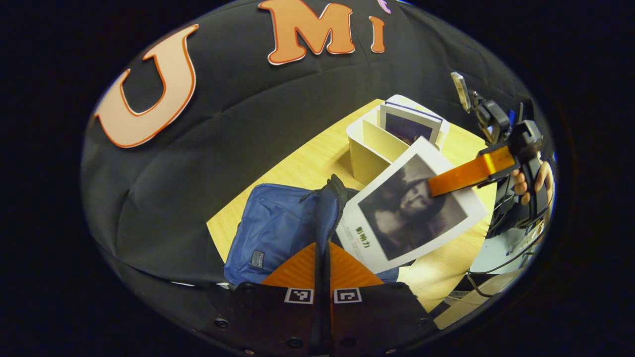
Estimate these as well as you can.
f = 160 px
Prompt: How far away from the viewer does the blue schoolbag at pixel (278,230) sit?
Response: about 0.321 m

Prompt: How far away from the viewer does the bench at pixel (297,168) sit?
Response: about 0.516 m

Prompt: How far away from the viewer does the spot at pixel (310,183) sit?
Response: about 0.476 m

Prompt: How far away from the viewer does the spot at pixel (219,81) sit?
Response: about 0.220 m

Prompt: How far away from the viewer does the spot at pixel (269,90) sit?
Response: about 0.328 m

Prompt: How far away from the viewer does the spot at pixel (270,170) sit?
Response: about 0.528 m

